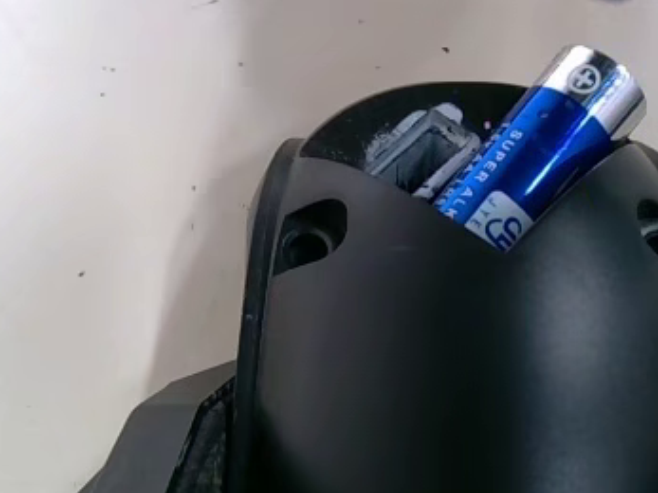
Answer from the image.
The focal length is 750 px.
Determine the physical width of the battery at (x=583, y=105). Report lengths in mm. 12 millimetres.
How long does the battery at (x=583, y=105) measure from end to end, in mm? 28 millimetres.
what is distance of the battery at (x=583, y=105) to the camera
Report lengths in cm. 8.9 centimetres.
